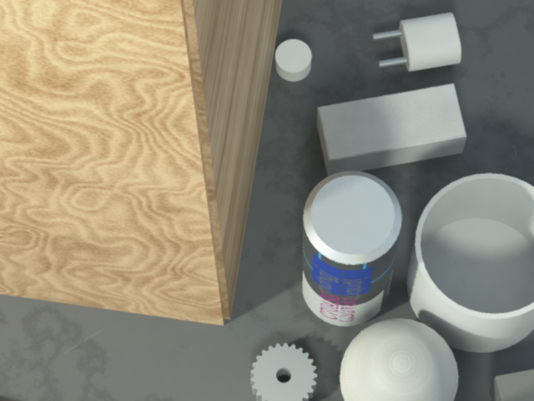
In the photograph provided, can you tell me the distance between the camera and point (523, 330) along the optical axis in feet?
3.366

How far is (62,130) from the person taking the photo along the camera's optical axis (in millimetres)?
783

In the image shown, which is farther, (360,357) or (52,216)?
(360,357)

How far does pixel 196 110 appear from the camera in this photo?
742 millimetres

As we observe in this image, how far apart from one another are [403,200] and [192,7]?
453 millimetres

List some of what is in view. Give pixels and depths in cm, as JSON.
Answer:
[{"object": "ball", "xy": [399, 364], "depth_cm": 97.8}, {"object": "can", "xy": [349, 246], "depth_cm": 93.3}]

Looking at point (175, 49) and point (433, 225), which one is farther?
point (433, 225)

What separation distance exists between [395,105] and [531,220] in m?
0.110

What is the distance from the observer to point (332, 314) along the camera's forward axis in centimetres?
103.2

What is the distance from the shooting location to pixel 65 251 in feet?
3.152

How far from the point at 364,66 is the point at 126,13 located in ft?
1.552

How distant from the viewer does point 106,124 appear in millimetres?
767

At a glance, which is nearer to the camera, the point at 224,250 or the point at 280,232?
the point at 224,250

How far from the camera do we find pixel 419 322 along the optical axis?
1057 millimetres

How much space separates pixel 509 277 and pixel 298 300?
0.423 feet

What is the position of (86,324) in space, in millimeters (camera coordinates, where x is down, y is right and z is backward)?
(75, -109, -1059)

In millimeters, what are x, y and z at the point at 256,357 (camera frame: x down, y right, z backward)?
(93, -6, -1035)

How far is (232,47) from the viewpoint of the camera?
2.717ft
